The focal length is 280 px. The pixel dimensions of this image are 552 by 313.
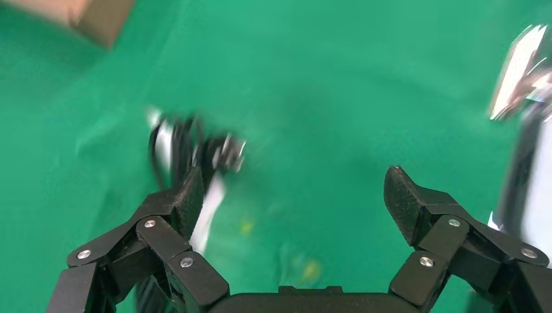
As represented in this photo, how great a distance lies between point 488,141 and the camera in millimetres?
268

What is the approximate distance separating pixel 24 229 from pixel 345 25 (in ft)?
1.361

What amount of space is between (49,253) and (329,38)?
1.245 feet

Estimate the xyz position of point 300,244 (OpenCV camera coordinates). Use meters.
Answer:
(0.023, 0.082, 0.273)

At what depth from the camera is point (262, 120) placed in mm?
289

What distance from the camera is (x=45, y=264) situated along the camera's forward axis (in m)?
0.304

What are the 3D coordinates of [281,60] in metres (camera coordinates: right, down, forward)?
(0.005, -0.105, 0.299)

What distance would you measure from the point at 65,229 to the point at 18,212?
0.062m

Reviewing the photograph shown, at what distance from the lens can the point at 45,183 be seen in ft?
1.031

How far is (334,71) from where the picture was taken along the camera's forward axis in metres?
0.291

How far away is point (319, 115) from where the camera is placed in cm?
28.7

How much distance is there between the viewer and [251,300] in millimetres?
72

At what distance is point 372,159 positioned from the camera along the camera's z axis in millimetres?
275

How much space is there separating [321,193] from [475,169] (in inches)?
5.81

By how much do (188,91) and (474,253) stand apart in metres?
0.282

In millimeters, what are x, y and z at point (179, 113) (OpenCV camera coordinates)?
(-103, -50, 301)

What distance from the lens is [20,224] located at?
31.3 centimetres

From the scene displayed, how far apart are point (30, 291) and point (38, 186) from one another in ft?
0.369
